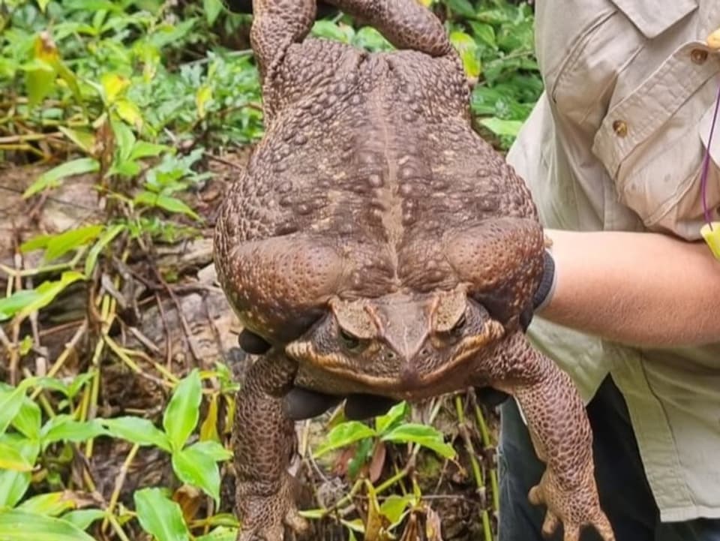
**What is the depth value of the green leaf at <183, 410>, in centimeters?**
Depth: 129.8 centimeters.

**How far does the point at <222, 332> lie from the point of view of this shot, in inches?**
67.7 inches from the camera.

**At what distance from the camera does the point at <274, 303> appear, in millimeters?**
Depth: 966 millimeters.

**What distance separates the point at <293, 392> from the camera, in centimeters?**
The depth is 104.2 centimeters.

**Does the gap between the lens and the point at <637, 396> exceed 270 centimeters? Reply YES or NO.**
NO.

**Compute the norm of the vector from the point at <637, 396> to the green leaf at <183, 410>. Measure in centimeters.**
approx 34.8 centimeters

